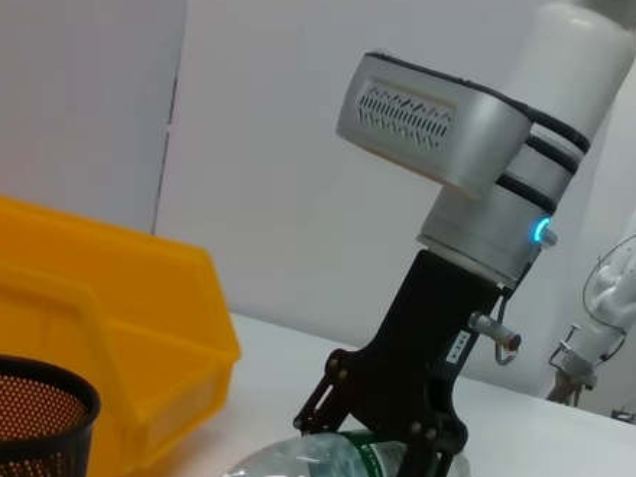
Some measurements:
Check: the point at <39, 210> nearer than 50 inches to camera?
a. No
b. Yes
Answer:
b. Yes
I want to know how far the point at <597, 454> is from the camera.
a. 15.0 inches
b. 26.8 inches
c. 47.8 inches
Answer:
b. 26.8 inches
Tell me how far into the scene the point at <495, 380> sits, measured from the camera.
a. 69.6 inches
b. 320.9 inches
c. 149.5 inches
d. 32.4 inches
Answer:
d. 32.4 inches
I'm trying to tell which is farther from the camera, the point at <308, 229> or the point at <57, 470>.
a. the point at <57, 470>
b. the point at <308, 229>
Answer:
b. the point at <308, 229>
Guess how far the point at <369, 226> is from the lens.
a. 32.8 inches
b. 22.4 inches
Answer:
a. 32.8 inches
